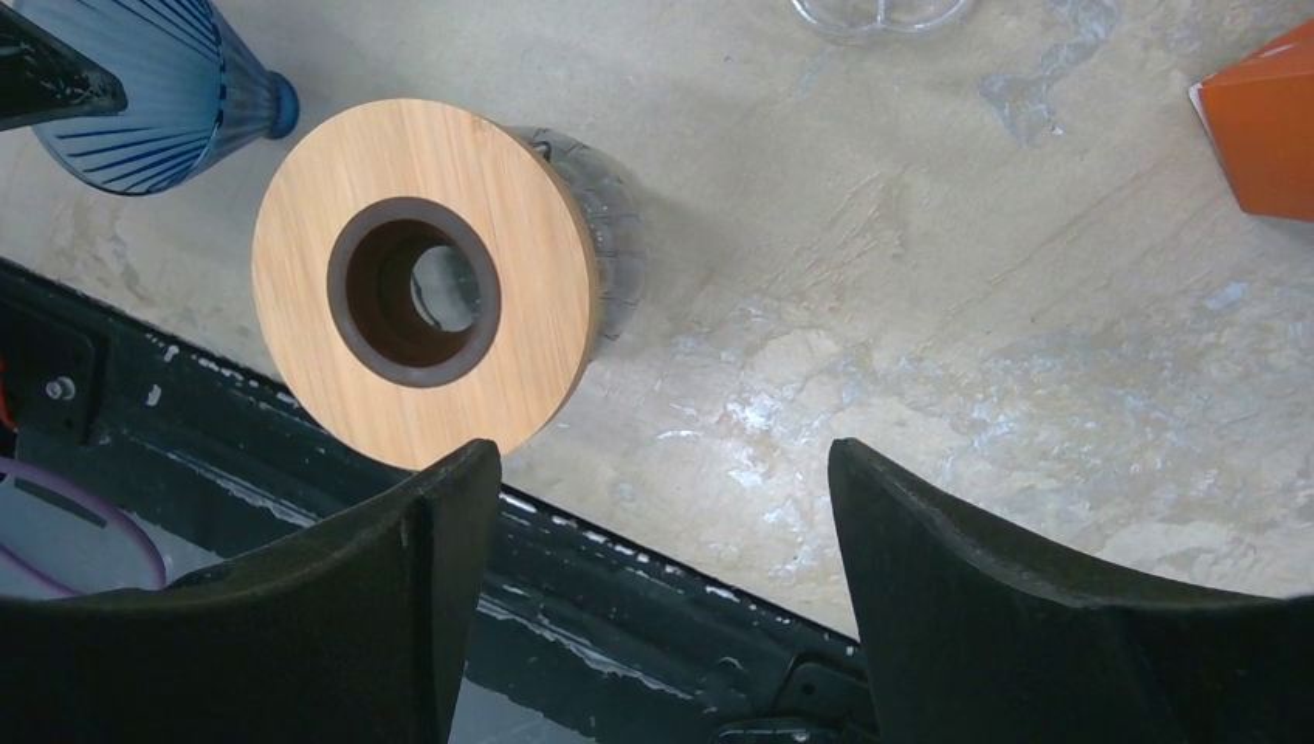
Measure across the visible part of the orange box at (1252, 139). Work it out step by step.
Real span ~ 5.6 cm
Edge pixels: (1252, 55), (1252, 213)
Span in the image = 213 - 55 = 158 px
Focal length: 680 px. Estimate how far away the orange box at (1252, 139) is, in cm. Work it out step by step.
Depth = focal length * real span / span in the image = 680 * 5.6 / 158 = 24.1 cm
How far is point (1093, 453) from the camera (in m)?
0.287
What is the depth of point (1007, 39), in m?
0.261
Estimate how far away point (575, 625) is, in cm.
35.2
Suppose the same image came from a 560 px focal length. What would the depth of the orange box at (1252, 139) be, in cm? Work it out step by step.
Depth = focal length * real span / span in the image = 560 * 5.6 / 158 = 19.8 cm
